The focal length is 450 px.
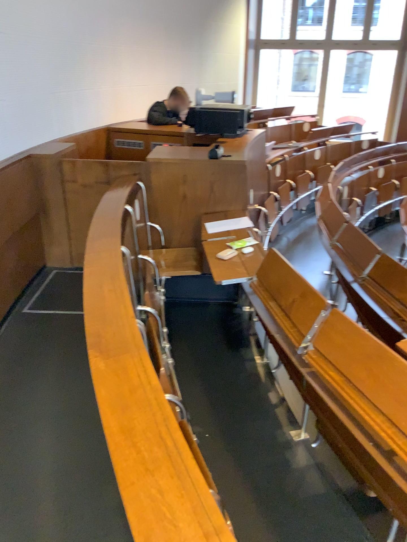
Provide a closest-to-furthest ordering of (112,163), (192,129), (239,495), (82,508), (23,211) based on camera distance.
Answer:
(82,508) < (239,495) < (23,211) < (112,163) < (192,129)

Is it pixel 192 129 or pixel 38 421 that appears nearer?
pixel 38 421

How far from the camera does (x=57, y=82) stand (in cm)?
363

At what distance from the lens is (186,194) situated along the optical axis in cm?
328

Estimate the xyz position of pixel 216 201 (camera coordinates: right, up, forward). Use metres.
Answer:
(0.10, 0.47, 3.28)

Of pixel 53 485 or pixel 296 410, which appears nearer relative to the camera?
pixel 53 485

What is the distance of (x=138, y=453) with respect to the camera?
89cm

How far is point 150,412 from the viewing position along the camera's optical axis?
985 millimetres

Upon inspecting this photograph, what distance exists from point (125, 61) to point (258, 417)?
4.10m

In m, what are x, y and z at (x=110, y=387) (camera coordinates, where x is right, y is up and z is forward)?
(-0.22, -0.30, 1.08)

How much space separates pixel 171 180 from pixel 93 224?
1.21 m

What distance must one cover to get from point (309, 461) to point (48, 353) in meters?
1.48

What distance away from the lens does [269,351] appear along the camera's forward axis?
9.55ft

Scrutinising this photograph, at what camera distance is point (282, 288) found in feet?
6.42

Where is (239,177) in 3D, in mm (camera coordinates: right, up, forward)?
(263, 622, 3195)

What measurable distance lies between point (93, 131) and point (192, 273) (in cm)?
205

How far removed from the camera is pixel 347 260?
124 inches

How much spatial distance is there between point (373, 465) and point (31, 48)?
10.9 feet

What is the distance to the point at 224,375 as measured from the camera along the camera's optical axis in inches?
108

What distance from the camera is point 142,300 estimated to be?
2.43 metres

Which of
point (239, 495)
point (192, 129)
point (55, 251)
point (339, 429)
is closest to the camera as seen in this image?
point (339, 429)

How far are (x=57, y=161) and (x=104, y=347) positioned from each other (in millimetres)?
2436

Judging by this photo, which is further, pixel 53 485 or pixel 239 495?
pixel 239 495
